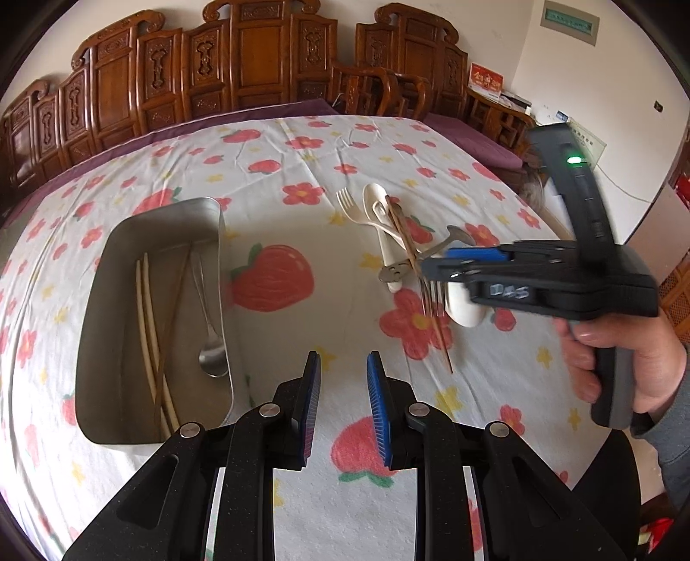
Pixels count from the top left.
<question>How long would a straight line from the spot at x=187, y=141 to the spot at x=376, y=84 be?
a. 1463mm
b. 422mm
c. 967mm
d. 639mm</question>
<answer>d.</answer>
<question>How long would a straight line from the spot at x=481, y=176 to the spot at x=233, y=448 be?
a. 569mm
b. 263mm</question>
<answer>a.</answer>
<question>How long would a straight line from the spot at x=227, y=297 to the spot at x=392, y=484 be?
a. 92mm
b. 676mm
c. 348mm
d. 179mm</question>
<answer>d.</answer>
